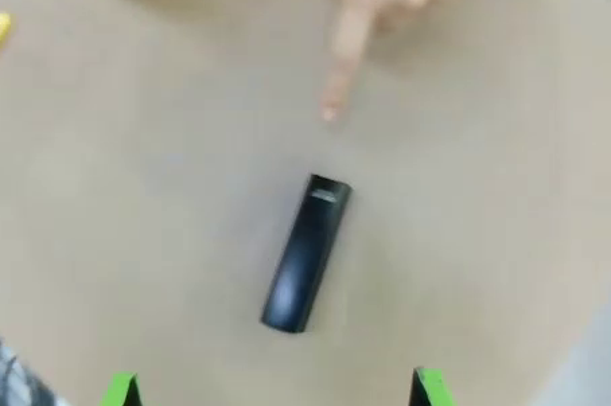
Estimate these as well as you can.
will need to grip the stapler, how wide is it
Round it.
3 cm
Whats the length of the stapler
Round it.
11 cm
